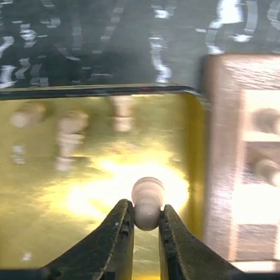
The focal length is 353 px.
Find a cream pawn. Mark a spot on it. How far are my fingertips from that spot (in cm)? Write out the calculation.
Where the fingertips would meet: at (145, 209), depth ≈ 14.9 cm
Cream pawn: at (147, 190), depth ≈ 15.0 cm
Ahead = object depth − fingertip depth = 15.0 − 14.9 = 0.1 cm
Right of the fingertips ≈ 0.1 cm
Down from the fingertips ≈ -0.8 cm
Total distance = √(ahead² + right² + down²) = √(0.1² + 0.1² + (-0.8)²) = 0.8 cm
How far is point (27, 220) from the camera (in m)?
0.258
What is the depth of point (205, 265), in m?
0.081
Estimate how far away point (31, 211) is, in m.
0.256
